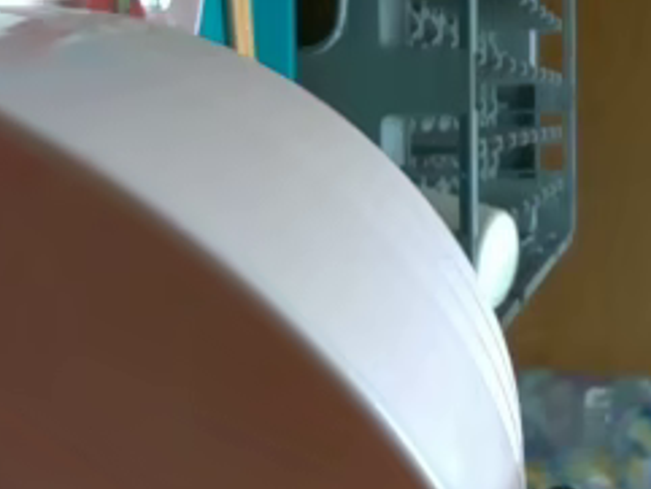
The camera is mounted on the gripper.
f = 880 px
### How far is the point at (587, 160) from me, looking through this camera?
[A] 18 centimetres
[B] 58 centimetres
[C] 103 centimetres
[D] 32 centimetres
[C] 103 centimetres

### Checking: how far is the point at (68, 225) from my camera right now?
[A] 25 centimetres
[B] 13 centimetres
[B] 13 centimetres

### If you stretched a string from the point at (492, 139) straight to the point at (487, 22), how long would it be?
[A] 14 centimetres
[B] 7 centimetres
[A] 14 centimetres

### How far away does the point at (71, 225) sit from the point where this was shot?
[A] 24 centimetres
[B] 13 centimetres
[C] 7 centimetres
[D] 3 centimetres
[B] 13 centimetres

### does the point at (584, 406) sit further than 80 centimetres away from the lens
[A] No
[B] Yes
[B] Yes

